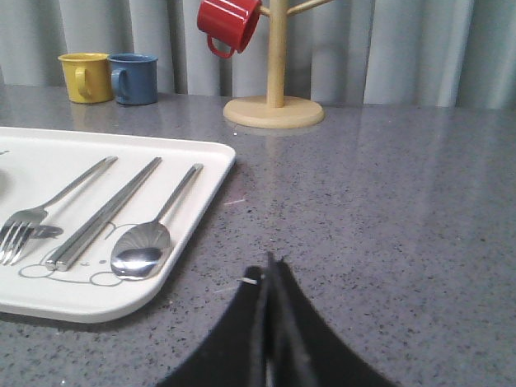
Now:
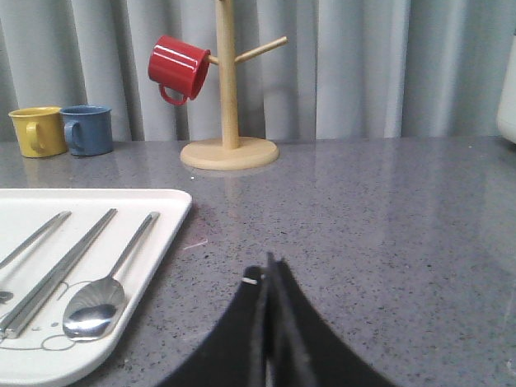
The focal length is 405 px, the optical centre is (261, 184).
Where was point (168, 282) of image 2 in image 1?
[212, 232]
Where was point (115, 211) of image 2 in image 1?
[160, 159]
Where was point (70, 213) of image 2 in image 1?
[116, 158]
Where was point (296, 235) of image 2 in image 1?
[341, 198]
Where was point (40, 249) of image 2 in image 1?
[88, 190]
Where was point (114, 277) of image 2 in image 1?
[160, 221]
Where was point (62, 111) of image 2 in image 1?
[109, 58]
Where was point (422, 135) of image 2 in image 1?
[478, 106]
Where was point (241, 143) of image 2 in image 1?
[285, 102]
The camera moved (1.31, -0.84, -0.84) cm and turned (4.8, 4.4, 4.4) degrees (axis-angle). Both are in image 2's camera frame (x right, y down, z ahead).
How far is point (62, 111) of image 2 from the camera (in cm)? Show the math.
Match in image 1: (109, 58)
Lens distortion: small
Corrected for the turn = (109, 58) rotated by (-4.8, -4.4, -4.4) degrees = (68, 104)
Shift in y = 104 - 111 = -7 px, too small to triangulate
Depth by eye ≈ 66.2 cm
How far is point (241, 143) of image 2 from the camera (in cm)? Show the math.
Match in image 1: (285, 102)
Lens distortion: small
Corrected for the turn = (285, 102) rotated by (-4.8, -4.4, -4.4) degrees = (249, 136)
Shift in x = 249 - 241 = 8 px, too small to triangulate
Depth by eye ≈ 64.8 cm
